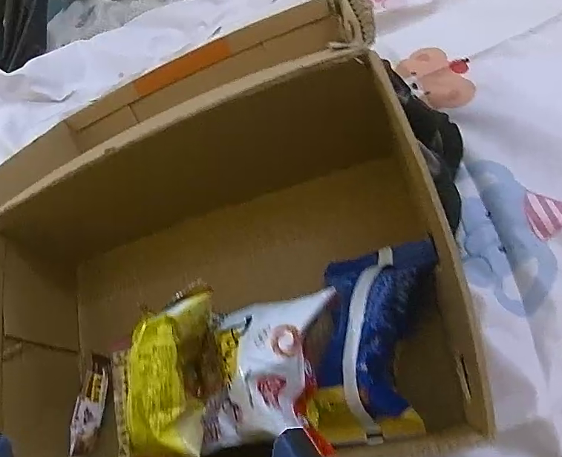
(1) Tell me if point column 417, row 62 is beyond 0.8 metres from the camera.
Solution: No
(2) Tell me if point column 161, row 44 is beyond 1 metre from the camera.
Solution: No
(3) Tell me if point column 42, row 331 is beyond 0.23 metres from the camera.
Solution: Yes
